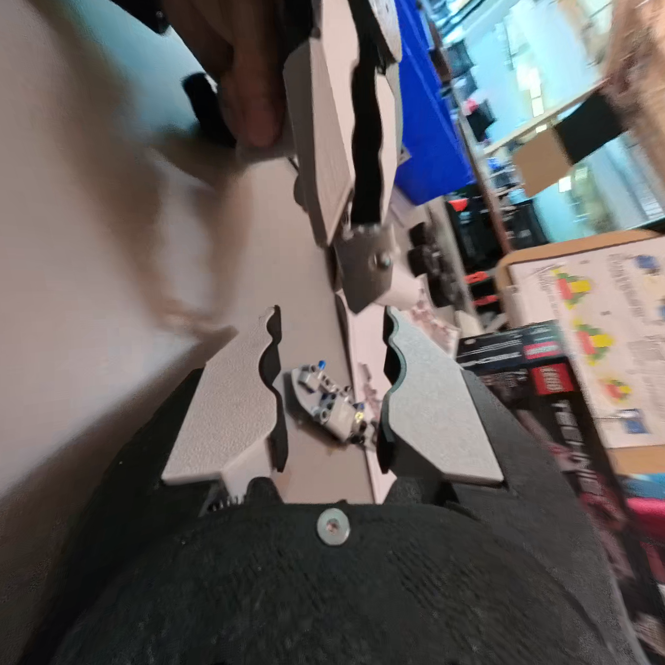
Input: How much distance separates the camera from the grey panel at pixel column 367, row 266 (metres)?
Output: The depth is 0.115 m.
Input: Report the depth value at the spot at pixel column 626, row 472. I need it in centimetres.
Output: It's roughly 35.6 cm from the lens.
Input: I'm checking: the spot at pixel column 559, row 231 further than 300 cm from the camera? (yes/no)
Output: yes
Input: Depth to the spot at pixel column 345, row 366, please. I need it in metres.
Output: Around 0.231 m.
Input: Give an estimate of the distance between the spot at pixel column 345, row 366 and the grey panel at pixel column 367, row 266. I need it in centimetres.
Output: About 12.8 cm apart.
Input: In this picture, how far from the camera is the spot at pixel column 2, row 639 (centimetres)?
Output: 7.8 cm.
